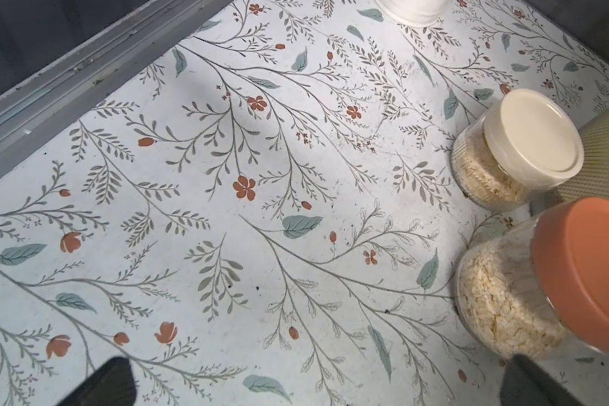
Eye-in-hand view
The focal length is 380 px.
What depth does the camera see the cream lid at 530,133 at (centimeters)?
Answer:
29.9 cm.
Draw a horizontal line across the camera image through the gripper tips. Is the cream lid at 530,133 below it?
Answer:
No.
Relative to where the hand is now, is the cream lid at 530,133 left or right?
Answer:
Right.
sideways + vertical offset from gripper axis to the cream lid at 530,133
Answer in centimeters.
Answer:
Right by 17.1 cm, then down by 2.8 cm.
